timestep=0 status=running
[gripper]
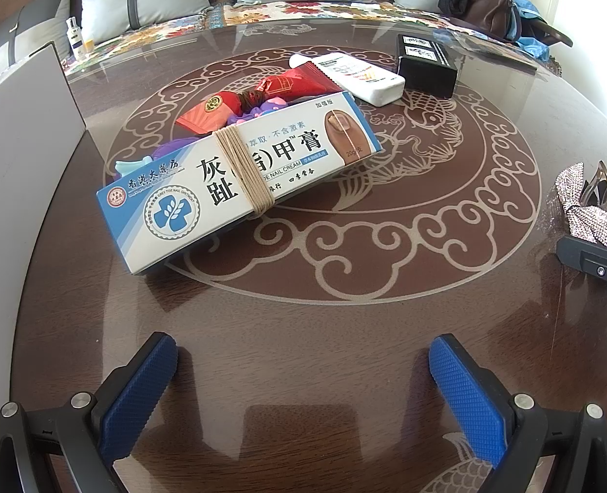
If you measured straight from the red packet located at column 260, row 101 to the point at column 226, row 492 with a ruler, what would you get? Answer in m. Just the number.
0.221
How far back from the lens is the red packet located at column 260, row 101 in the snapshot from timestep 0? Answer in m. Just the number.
0.190
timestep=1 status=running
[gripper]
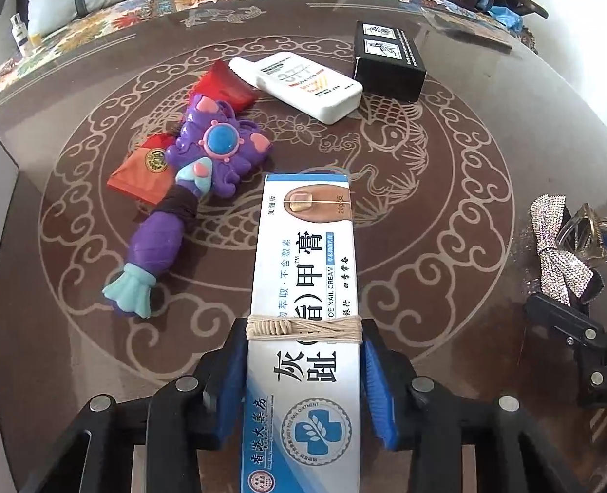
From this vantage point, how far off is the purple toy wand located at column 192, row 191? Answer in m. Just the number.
0.138
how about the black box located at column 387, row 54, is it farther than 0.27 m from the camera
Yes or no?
no
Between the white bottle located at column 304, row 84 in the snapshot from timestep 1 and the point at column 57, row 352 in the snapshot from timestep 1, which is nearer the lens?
point at column 57, row 352 in the snapshot from timestep 1
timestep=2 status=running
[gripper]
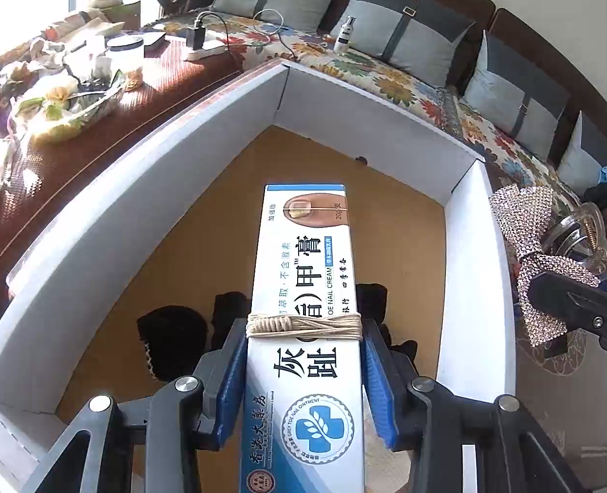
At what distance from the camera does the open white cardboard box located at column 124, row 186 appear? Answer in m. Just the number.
0.174
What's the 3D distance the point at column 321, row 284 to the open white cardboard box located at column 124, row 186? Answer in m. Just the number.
0.150
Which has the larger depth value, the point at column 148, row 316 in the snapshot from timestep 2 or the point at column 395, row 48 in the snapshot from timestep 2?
point at column 395, row 48 in the snapshot from timestep 2
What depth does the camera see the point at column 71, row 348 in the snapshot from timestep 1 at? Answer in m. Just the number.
0.115
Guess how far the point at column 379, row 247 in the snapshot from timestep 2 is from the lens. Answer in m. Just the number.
0.330
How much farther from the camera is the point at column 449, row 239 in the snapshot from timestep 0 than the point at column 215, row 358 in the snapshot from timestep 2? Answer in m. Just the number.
0.054
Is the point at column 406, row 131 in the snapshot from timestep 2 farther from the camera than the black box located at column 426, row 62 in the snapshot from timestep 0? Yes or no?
yes
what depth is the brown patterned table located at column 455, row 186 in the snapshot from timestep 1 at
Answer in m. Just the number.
0.180
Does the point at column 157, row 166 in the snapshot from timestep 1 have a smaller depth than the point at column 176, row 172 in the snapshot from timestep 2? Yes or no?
yes
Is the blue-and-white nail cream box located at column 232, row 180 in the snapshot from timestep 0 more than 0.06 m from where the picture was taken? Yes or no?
yes
